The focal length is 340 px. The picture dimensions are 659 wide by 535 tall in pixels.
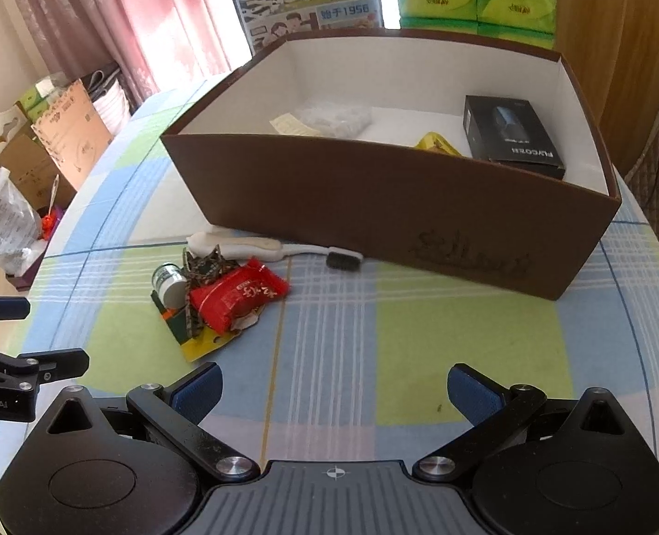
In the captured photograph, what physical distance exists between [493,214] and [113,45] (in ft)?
5.75

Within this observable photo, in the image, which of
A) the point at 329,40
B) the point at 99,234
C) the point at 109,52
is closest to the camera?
the point at 329,40

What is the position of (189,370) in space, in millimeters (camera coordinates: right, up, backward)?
(-117, -85, -262)

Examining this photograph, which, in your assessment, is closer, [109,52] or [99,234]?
[99,234]

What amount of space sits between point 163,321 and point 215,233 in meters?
0.11

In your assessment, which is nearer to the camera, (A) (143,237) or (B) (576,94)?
(B) (576,94)

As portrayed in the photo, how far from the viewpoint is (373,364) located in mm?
241

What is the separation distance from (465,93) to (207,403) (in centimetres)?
41.7

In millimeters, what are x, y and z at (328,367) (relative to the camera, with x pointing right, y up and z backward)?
(-1, -73, -246)

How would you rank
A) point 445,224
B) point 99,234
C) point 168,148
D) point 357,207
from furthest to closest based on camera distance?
point 99,234 > point 168,148 > point 357,207 > point 445,224

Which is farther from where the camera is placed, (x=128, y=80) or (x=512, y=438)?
(x=128, y=80)

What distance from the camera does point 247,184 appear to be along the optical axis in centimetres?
27.0

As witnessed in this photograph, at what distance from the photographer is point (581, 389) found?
0.19 metres

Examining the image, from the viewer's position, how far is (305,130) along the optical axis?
344mm

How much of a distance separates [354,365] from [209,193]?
199 millimetres

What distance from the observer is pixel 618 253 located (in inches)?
9.75

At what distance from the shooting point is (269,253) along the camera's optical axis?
1.007 ft

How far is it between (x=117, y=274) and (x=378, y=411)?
31.9 cm

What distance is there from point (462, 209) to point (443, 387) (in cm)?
12.1

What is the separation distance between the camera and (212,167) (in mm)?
267

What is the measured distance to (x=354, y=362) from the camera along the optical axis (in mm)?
244

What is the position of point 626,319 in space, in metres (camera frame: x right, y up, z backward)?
(0.254, -0.041, -0.211)

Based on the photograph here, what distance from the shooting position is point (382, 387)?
0.753 ft
